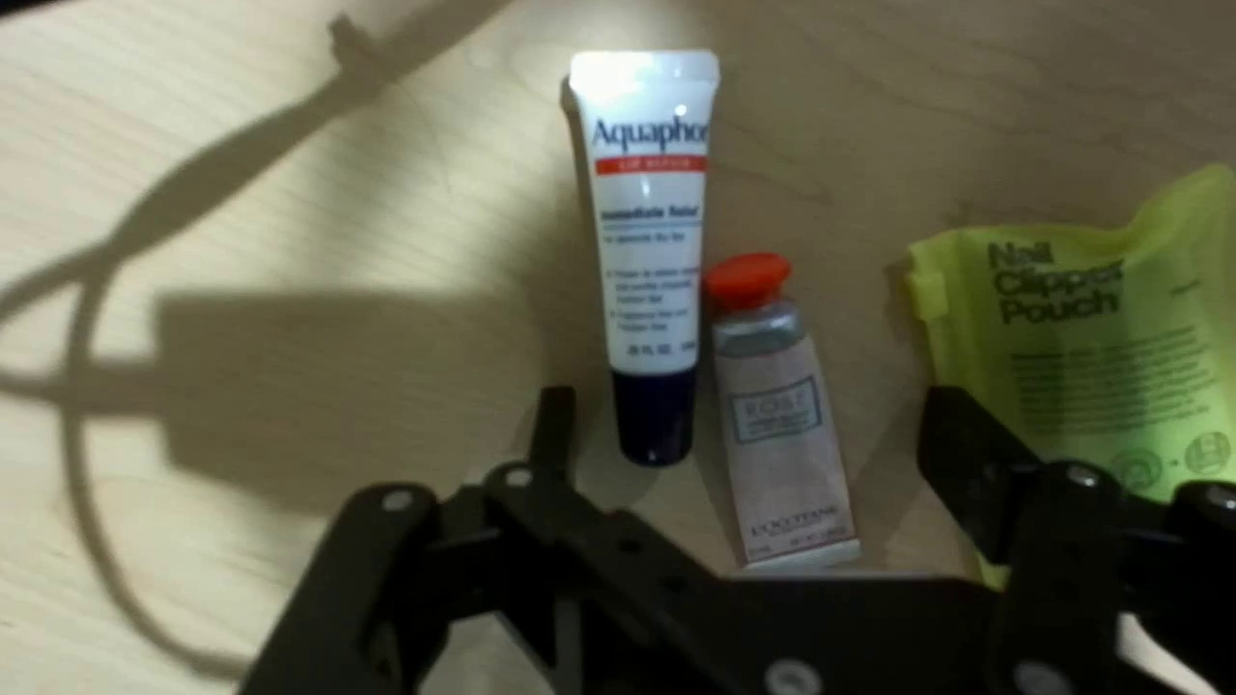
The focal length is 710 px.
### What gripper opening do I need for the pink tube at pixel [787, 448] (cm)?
roughly 2 centimetres

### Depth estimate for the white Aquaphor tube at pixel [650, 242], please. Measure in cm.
roughly 14 centimetres

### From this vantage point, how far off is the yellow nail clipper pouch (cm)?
roughly 14 centimetres

